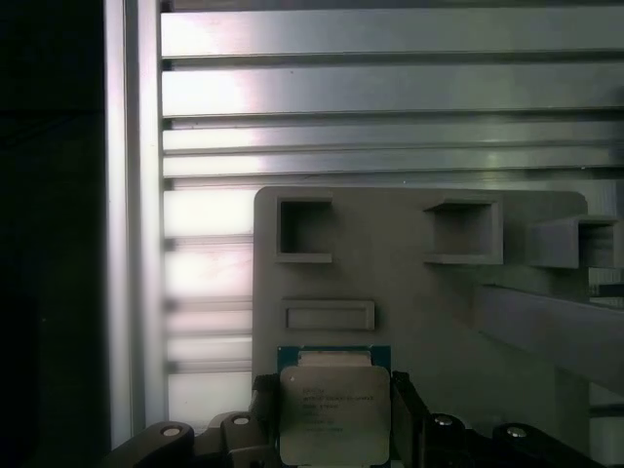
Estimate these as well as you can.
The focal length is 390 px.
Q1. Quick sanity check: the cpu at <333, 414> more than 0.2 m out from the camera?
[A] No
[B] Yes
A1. [A] No

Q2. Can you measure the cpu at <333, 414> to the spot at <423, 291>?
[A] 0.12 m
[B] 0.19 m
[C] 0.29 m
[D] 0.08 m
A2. [A] 0.12 m

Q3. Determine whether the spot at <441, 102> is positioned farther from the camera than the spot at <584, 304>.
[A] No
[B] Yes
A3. [B] Yes

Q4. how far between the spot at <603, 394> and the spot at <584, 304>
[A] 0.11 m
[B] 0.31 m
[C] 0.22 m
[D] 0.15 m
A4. [D] 0.15 m

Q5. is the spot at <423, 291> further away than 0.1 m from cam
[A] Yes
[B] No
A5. [A] Yes

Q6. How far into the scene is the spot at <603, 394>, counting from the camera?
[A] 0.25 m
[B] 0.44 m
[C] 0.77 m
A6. [A] 0.25 m

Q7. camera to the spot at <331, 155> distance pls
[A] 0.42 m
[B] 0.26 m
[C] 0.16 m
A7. [B] 0.26 m

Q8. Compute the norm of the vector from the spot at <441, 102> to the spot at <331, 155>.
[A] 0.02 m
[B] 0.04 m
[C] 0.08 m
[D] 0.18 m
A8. [C] 0.08 m

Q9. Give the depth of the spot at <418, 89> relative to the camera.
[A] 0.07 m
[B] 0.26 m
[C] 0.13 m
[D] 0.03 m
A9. [B] 0.26 m

